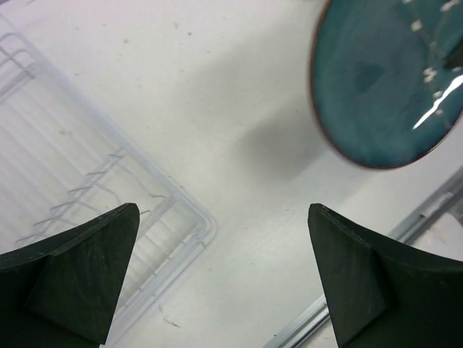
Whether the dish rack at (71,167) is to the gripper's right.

no

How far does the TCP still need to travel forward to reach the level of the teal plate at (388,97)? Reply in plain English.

Measured along the approach axis, the fingertips are short of the teal plate at (388,97) by 17.6 centimeters.

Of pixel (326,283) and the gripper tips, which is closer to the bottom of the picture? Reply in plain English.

Pixel (326,283) is nearer the bottom of the picture than the gripper tips.

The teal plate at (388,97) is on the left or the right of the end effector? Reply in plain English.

To line up with the teal plate at (388,97), the gripper must shift right.

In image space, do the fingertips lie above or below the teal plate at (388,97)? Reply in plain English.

The fingertips appear below the teal plate at (388,97) in the picture.

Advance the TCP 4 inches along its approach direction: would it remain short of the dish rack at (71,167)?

yes

